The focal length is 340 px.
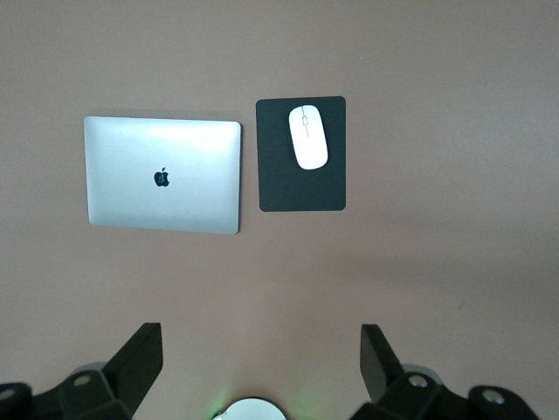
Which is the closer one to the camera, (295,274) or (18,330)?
(295,274)

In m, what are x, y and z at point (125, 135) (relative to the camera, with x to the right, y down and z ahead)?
(-0.300, -0.150, 0.643)

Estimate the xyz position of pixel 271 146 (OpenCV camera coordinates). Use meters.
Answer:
(-0.021, -0.126, 0.634)

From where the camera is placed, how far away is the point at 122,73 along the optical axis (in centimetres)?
63.0

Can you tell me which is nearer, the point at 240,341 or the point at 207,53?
the point at 207,53

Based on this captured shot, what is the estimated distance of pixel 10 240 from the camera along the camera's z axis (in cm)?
70.2

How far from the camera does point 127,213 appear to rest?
2.199 ft

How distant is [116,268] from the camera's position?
2.287 feet

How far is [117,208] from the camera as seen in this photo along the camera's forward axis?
67.0 centimetres

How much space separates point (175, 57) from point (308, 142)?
291 mm

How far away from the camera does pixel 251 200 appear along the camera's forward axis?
0.66 metres

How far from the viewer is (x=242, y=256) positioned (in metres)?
0.68

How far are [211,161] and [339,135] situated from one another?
24.2cm

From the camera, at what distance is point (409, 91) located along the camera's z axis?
1.977 feet

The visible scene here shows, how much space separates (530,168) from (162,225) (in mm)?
701

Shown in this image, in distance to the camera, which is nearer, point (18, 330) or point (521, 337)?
point (521, 337)

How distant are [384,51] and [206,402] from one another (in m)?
0.80
